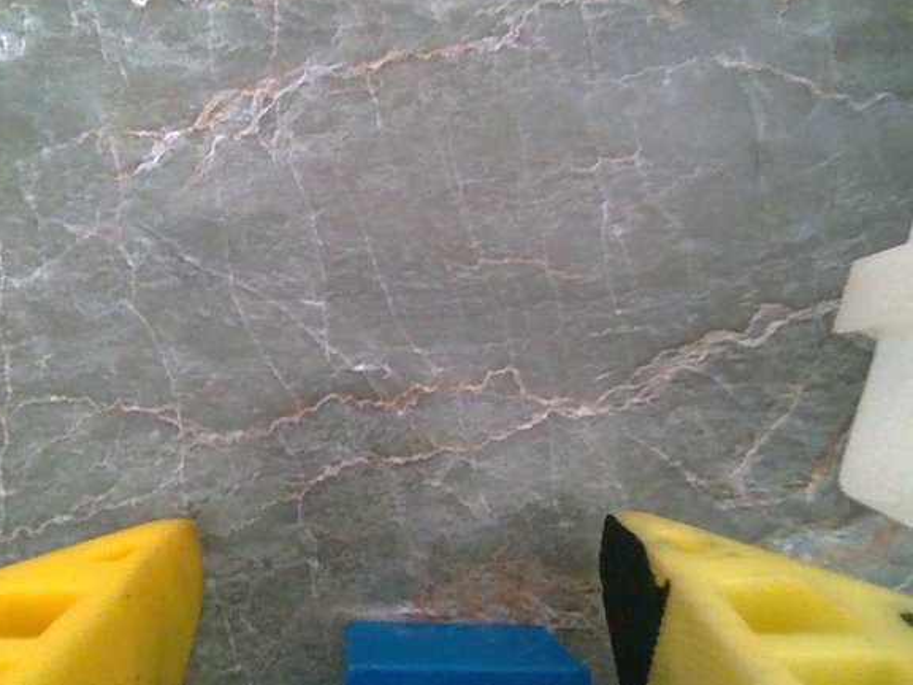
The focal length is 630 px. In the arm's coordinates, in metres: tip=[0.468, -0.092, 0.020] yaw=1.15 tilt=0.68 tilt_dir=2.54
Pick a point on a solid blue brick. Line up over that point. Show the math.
Solid blue brick: pixel (393, 657)
Spot straight below the gripper: (402, 543)
Offset right in the picture ≈ -0.003 m
Offset up in the picture ≈ -0.011 m
Picture right, in the arm's axes = (cos(yaw), sin(yaw)) = (cos(1.15), sin(1.15)) = (0.408, 0.913)
Picture up, in the arm's axes = (-sin(yaw), cos(yaw)) = (-0.913, 0.408)
Move = offset right · picture right + offset up · picture up = -0.003 · (0.408, 0.913) + (-0.011) · (-0.913, 0.408) = (0.009, -0.007) m
New position = tip + move = (0.468, -0.092) + (0.009, -0.007) = (0.477, -0.099) m
Length of the move = √(0.009² + (-0.007)²) = 0.011 m
Lined up to begin with (within 0.02 m)? 0.011 < 0.02, so yes
